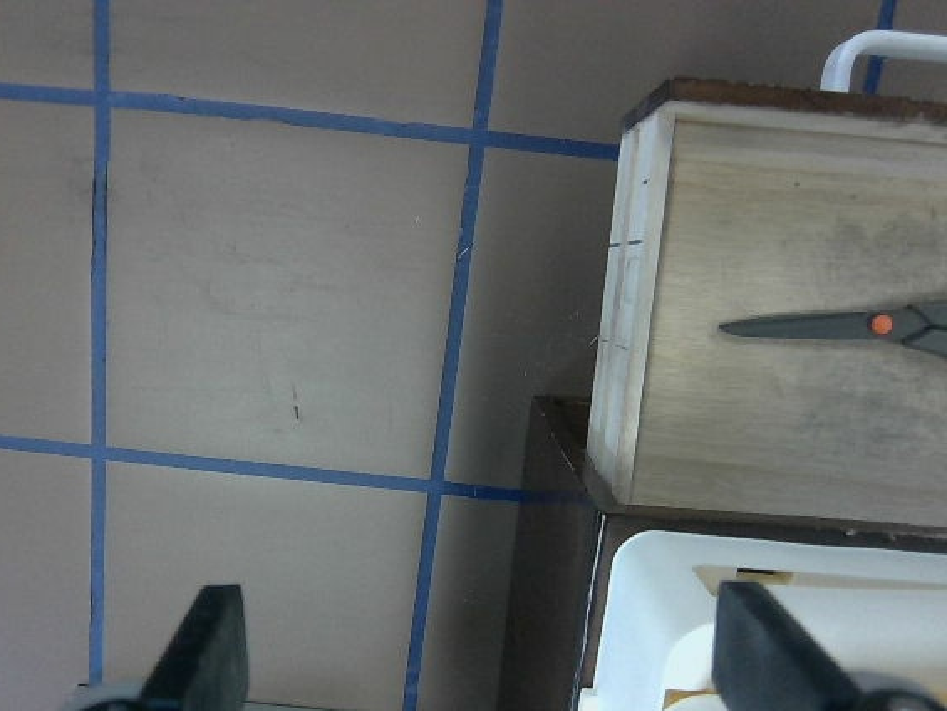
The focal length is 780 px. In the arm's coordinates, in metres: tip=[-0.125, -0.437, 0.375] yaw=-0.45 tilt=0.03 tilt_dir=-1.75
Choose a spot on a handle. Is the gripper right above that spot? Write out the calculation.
Handle: pixel (870, 42)
Going straight down, the gripper lands at: (448, 324)
Error right in the picture ≈ 0.186 m
Error up in the picture ≈ 0.143 m
Picture right, in the arm's axes = (cos(yaw), sin(yaw)) = (cos(-0.45), sin(-0.45)) = (0.900, -0.435)
Picture up, in the arm's axes = (-sin(yaw), cos(yaw)) = (0.435, 0.900)
Move = error right · picture right + error up · picture up = 0.186 · (0.900, -0.435) + 0.143 · (0.435, 0.900) = (0.230, 0.048) m
Target = tip + move = (-0.125, -0.437) + (0.230, 0.048) = (0.105, -0.389) m
Length of the move = √(0.230² + 0.048²) = 0.235 m
Lined up (within 0.02 m)? 0.235 ≥ 0.02, so no
